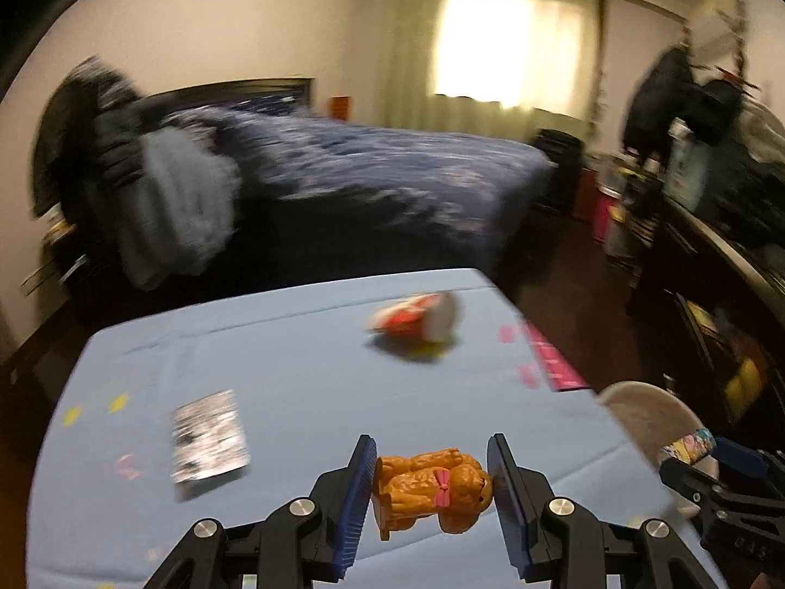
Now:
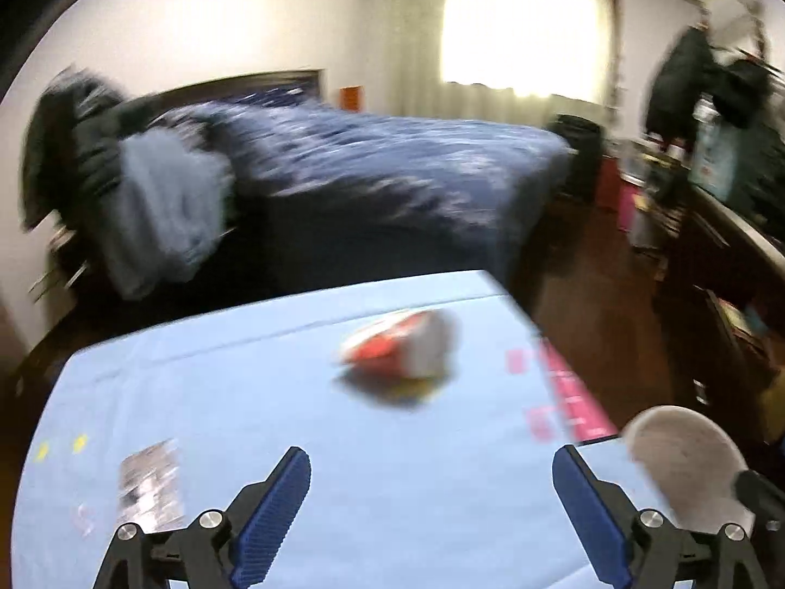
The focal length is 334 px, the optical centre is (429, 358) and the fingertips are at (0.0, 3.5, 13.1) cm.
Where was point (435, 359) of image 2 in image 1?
[447, 329]
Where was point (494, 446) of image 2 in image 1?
[494, 391]
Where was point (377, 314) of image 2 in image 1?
[390, 298]
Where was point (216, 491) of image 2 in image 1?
[274, 426]
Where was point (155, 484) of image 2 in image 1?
[212, 425]
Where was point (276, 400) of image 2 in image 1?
[318, 358]
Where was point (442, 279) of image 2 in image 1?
[444, 274]
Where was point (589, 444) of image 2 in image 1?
[565, 391]
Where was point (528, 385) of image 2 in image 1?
[517, 350]
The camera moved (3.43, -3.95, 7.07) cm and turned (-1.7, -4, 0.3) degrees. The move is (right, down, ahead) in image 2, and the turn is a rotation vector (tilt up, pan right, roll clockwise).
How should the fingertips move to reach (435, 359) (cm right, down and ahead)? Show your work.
Same point in image 1: (447, 329)
Lens distortion: small
Corrected for the turn = (447, 329) rotated by (1.7, 4, -0.3) degrees = (470, 319)
Disparity in y = 319 - 359 = -40 px
Pixels from centre = 319 - 358 = -39 px
Depth = (focal length * move down - pixels from centre * move ahead) / disparity = (334 * (-3.95) - (-39) * 7.07) / (-40) = (-1319.3 - (-275.73)) / (-40) = -1043.57 / (-40) = 26.1 cm
Right of the camera = (x - centre x) * depth / focal length = (435 - 429) * 26.1 / 334 = 0.5 cm
Down from the camera = (y - centre y) * depth / focal length = (359 - 358) * 26.1 / 334 = 0.1 cm
Offset = (right, down, depth) - fingertips = (0.5, 0.1, 26.1) - (0.0, 3.5, 13.1) = (0.5, -3.4, 13.0) cm
Is that point where the fingertips would close? no
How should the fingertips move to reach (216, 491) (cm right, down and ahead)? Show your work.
Same point in image 1: (274, 426)
Lens distortion: too large to triangulate
Depth ≈ 17.4 cm
Right of the camera ≈ -14.0 cm
Down from the camera ≈ 8.7 cm
Offset = (right, down, depth) - fingertips = (-14.0, 8.7, 17.4) - (0.0, 3.5, 13.1) = (-14.0, 5.2, 4.3) cm
Is that point where the fingertips would close? no
